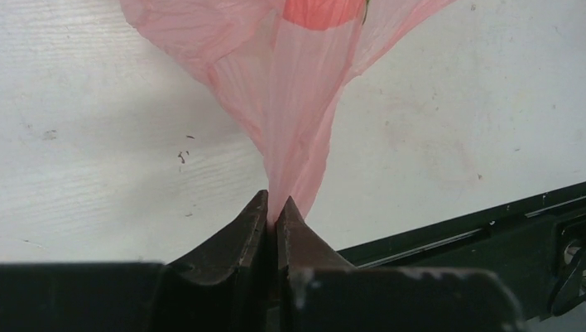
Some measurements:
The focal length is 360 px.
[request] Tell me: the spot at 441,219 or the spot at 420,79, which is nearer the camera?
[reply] The spot at 420,79.
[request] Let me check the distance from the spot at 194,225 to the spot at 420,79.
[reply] Around 8.7 in.
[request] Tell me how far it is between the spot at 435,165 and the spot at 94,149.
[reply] Around 11.1 in.
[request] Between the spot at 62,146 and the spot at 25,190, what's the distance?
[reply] Around 1.5 in.
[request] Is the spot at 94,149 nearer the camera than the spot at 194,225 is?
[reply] Yes.
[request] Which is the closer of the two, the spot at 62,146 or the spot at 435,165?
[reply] The spot at 62,146.
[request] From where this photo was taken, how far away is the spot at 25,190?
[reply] Around 9.0 in.
